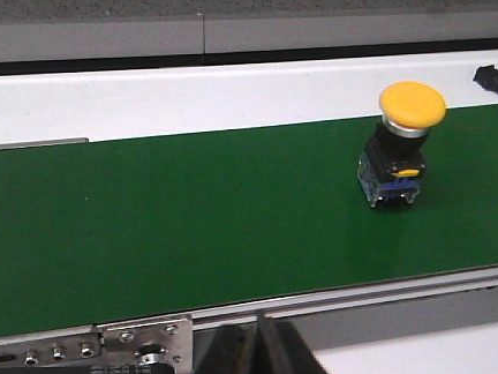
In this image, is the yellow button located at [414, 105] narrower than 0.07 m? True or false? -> True.
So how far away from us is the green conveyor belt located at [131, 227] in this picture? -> 0.353 m.
